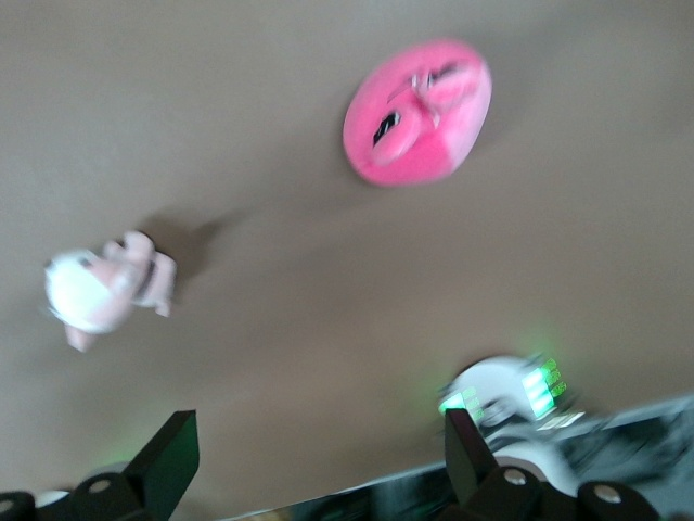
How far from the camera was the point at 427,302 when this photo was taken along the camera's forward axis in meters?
0.715

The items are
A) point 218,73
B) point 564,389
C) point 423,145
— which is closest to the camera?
point 423,145

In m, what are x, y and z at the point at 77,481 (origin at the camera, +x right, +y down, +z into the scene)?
(-0.659, 0.530, 1.006)

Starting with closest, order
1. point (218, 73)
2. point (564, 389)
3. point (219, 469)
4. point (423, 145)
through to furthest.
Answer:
point (423, 145) → point (218, 73) → point (564, 389) → point (219, 469)

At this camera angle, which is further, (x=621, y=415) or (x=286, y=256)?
(x=621, y=415)

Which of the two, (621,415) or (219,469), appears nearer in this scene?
(621,415)

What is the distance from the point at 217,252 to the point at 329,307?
210 millimetres

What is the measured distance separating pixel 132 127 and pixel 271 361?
1.514 ft

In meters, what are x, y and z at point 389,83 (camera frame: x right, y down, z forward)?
(0.044, -0.197, 0.460)

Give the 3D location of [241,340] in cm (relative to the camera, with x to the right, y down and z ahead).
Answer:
(-20.1, 14.4, 77.6)

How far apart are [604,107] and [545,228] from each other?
181 millimetres

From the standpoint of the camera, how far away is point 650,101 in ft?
1.806

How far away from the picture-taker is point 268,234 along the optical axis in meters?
0.674

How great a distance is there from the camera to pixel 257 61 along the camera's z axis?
0.556 m

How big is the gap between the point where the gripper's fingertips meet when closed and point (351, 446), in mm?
804

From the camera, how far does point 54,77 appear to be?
1.903ft

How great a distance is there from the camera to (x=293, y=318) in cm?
74.7

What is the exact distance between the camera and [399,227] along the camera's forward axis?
655mm

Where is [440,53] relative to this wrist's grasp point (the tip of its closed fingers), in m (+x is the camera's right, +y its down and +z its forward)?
(0.110, -0.287, 0.290)

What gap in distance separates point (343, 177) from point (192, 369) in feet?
1.603

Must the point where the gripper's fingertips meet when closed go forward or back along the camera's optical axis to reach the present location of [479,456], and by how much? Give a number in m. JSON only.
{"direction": "back", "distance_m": 0.049}

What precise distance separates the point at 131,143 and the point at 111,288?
0.708 feet

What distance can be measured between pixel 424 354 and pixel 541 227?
300 mm

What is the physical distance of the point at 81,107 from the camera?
0.597 meters

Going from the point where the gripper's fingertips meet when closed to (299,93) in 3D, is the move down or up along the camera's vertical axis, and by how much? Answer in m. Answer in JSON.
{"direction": "up", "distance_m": 0.290}

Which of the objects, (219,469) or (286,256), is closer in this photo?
(286,256)

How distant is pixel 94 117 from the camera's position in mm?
603
